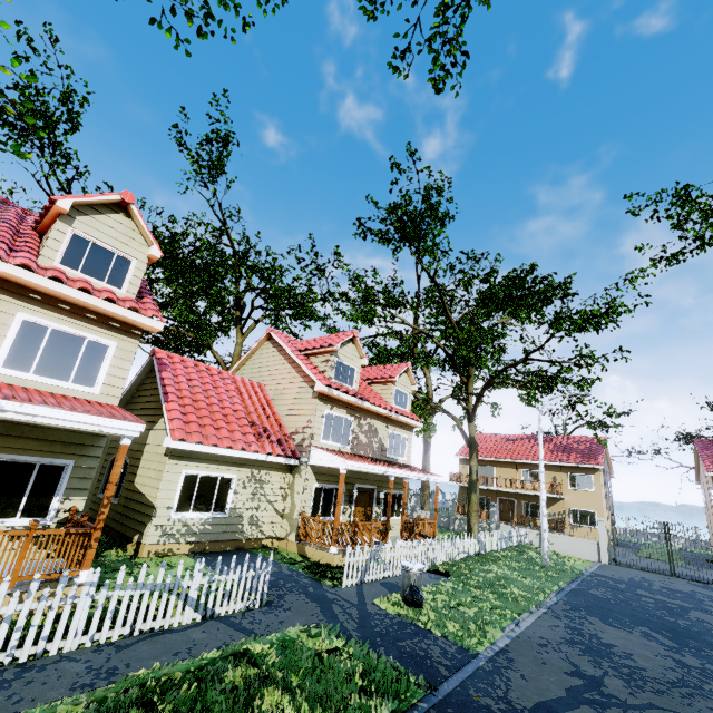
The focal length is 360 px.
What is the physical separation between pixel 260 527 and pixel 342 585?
4.22m

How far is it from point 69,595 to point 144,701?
2059mm

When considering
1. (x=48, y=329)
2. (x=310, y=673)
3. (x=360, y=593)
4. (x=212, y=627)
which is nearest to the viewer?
(x=310, y=673)

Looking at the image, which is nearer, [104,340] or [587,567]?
[104,340]

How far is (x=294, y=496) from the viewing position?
14.0m

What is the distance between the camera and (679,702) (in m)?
6.47

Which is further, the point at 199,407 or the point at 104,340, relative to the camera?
the point at 199,407

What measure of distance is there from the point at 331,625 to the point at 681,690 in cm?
692

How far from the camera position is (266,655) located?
602cm

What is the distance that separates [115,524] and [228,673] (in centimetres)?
899

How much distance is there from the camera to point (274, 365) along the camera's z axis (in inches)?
692

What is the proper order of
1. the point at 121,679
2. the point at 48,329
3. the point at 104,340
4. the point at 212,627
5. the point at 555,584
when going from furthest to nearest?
the point at 555,584
the point at 104,340
the point at 48,329
the point at 212,627
the point at 121,679

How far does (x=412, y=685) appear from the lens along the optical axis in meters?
5.71

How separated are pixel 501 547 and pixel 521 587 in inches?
340

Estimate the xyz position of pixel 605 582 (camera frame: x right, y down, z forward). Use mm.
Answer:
(11371, 10303, 16281)

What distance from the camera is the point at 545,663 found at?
24.2ft

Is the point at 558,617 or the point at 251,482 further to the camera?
the point at 251,482

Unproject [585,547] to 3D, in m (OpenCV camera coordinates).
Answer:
(14.55, 12.14, 22.66)

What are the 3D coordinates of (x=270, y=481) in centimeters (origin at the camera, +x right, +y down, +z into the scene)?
(-333, 483, 1375)

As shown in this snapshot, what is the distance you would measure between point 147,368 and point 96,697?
37.2ft

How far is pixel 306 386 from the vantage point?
51.2 ft

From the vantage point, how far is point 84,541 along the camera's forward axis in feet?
24.3

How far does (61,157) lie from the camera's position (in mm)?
17453
